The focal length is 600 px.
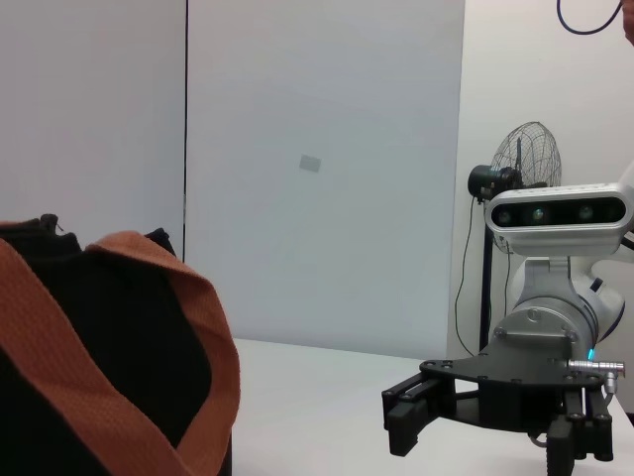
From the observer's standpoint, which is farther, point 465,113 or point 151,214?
point 465,113

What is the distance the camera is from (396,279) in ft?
2.729

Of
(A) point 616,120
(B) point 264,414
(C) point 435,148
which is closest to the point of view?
(B) point 264,414

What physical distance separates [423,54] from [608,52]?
1.802 m

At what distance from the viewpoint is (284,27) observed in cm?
83.7

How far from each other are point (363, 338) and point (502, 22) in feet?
6.237

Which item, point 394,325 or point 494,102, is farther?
point 494,102

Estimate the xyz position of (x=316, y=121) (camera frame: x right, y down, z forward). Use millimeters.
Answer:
(9, -166, 839)

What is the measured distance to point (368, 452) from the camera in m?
0.538

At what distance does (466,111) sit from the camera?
2.430 metres

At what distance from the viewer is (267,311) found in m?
0.900

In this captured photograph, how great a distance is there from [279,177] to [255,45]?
18.7 centimetres

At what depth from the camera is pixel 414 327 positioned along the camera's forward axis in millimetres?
831

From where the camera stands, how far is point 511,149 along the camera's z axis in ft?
7.807

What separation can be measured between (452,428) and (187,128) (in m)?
0.569

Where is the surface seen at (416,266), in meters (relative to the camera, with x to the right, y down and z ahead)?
(0.144, 0.035, 0.821)

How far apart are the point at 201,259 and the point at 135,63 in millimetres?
296

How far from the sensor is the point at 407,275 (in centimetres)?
82.6

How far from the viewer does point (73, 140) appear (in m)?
0.717

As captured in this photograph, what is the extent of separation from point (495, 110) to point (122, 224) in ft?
6.318

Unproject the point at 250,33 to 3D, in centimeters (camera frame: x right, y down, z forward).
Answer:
(-8.5, -29.2, 85.4)

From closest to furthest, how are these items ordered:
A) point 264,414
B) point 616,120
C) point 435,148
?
point 264,414
point 435,148
point 616,120
